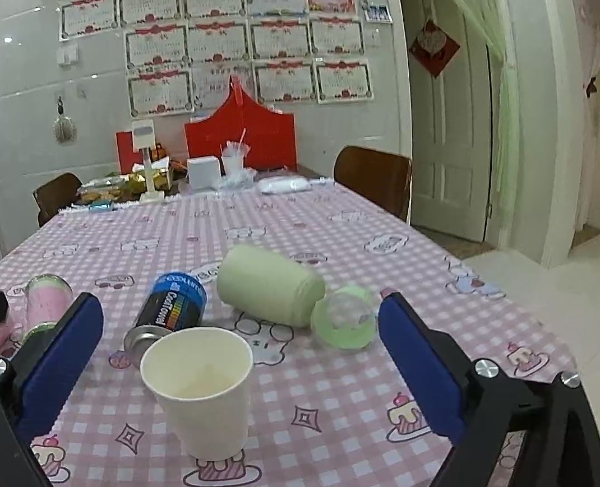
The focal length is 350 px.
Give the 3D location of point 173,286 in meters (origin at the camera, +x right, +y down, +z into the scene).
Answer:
(-0.130, 0.047, 0.342)

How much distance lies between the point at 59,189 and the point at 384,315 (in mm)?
1209

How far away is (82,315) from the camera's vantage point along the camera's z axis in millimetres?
89

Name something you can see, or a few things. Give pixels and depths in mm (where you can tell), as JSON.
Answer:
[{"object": "blue can", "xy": [169, 305], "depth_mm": 310}, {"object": "pale green mug", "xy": [270, 285], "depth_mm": 359}, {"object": "pink checked tablecloth", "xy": [331, 467], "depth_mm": 216}, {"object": "white paper cup", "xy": [205, 394]}]

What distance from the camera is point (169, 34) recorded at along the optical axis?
3.855ft

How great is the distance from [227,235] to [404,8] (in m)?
2.383

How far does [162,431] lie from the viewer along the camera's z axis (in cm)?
23.9

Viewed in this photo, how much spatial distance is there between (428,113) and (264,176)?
5.662 ft

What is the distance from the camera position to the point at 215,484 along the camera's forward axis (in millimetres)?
198

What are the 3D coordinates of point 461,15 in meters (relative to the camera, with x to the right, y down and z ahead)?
(1.172, -1.449, 1.774)

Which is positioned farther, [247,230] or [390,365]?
[247,230]

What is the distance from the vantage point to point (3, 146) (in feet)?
3.629

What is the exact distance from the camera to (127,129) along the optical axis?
1.270 meters

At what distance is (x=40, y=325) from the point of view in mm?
252

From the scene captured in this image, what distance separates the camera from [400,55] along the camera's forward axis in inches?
58.57

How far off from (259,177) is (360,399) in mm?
946

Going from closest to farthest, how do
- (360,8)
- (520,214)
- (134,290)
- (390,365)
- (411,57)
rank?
(390,365), (134,290), (360,8), (520,214), (411,57)

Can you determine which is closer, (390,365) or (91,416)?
(91,416)
